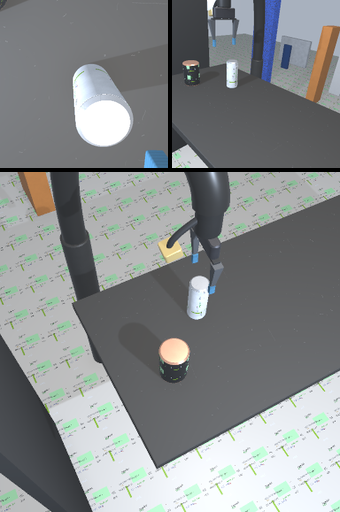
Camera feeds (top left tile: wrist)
What depth would a depth sensor at the camera report for pixel (x=87, y=27)? I need it in centimeters. Roughly is fine.
31cm
How much is the distance from pixel (x=82, y=10) to pixel (x=82, y=114)? I need it in centimeters. Roughly is fine.
16cm
I want the one farther from the camera, pixel (x=82, y=10) or pixel (x=82, y=114).
pixel (x=82, y=10)
Looking at this photo, is the can @ (x=100, y=107) or pixel (x=54, y=104) farther from where the picture was taken?
pixel (x=54, y=104)
Depth of pixel (x=36, y=148) from the viewer? I need it in centimeters. Roughly is fine.
36cm
